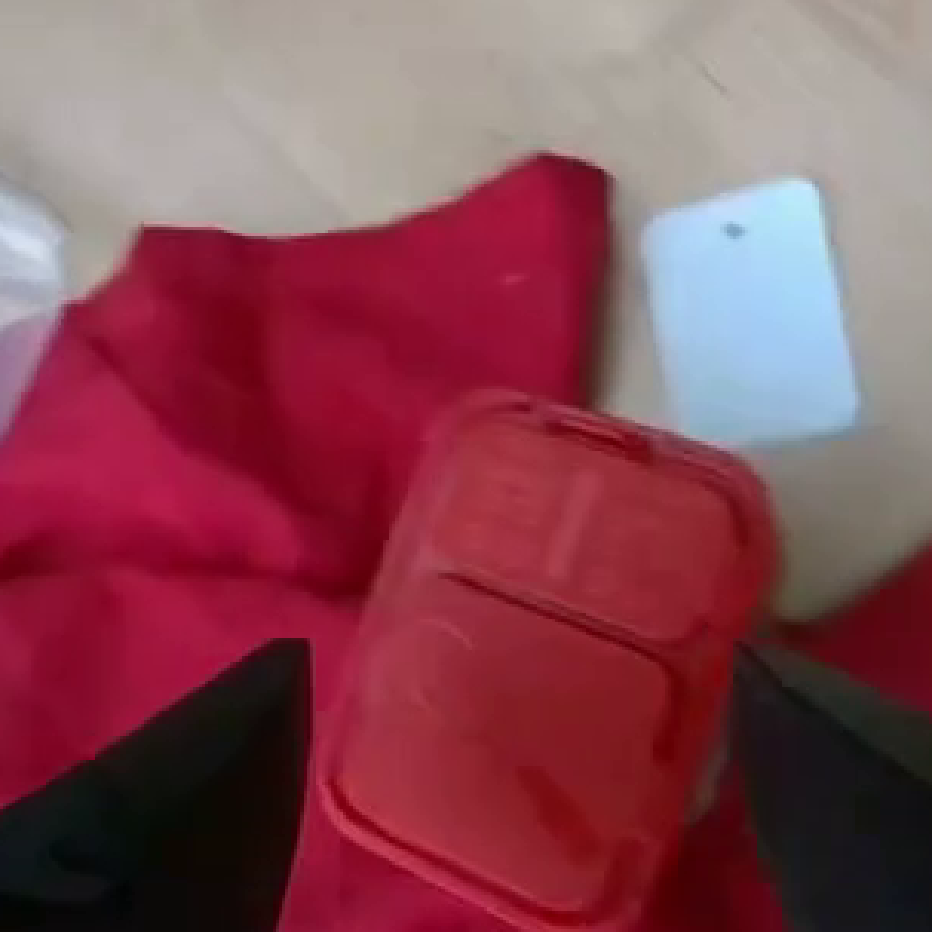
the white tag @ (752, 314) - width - 3.6 cm
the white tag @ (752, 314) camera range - 19.7 cm
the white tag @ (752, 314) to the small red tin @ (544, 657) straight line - 10.8 cm
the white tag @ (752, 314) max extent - 5.1 cm
